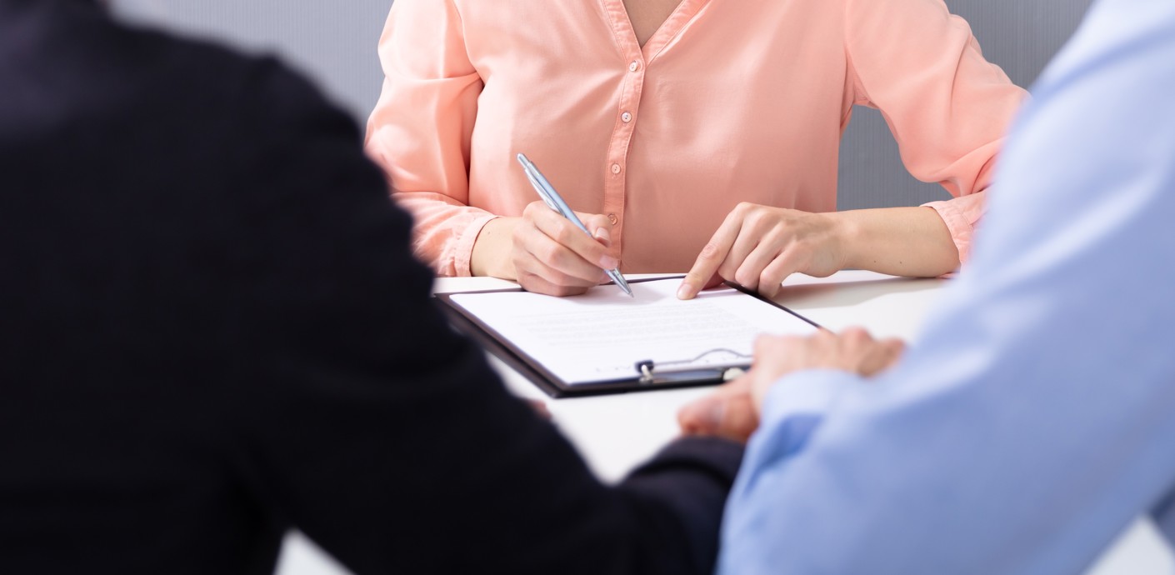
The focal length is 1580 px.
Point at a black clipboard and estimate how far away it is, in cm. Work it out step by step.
Position in the image: (596, 388)
Endpoints: (447, 317), (822, 328)
Apparent size = √((822 - 447)² + (328 - 317)²) = 375 px
Actual size ≈ 24.4 cm
Distance = focal length · actual size / apparent size = 1580 · 24.4 / 375 = 102.8 cm
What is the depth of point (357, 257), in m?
0.675
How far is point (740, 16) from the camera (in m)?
1.515
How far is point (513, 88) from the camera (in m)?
1.507
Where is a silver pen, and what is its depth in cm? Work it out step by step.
Position in the image: (563, 211)
Endpoints: (518, 154), (635, 297)
Apparent size = √((635 - 518)² + (297 - 154)²) = 185 px
Actual size ≈ 14.9 cm
Distance = focal length · actual size / apparent size = 1580 · 14.9 / 185 = 127.3 cm
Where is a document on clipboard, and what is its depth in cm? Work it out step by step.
Position in the image: (621, 334)
Endpoints: (458, 327), (814, 331)
Apparent size = √((814 - 458)² + (331 - 327)²) = 356 px
Actual size ≈ 25.4 cm
Distance = focal length · actual size / apparent size = 1580 · 25.4 / 356 = 112.7 cm
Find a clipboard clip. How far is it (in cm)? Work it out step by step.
Position in the image: (687, 372)
Endpoints: (637, 372), (747, 366)
Apparent size = √((747 - 637)² + (372 - 366)²) = 110 px
Actual size ≈ 7.2 cm
Distance = focal length · actual size / apparent size = 1580 · 7.2 / 110 = 103.4 cm
